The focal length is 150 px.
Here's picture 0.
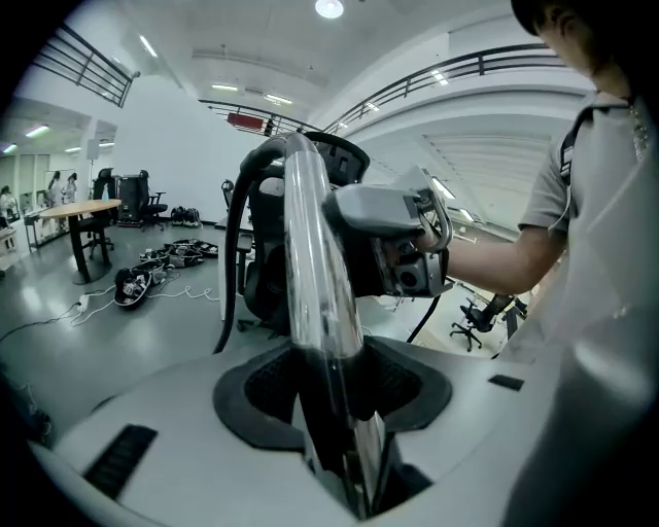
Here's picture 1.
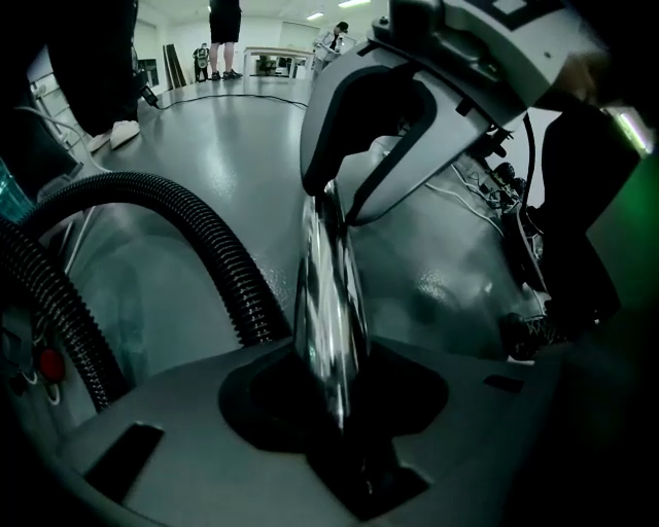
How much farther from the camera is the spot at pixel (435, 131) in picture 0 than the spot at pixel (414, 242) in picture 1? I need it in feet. 4.0 ft
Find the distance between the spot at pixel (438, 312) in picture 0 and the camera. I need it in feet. 8.8 ft
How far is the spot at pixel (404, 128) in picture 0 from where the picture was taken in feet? 5.5 ft
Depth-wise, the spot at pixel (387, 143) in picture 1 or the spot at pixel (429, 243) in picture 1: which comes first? the spot at pixel (429, 243) in picture 1
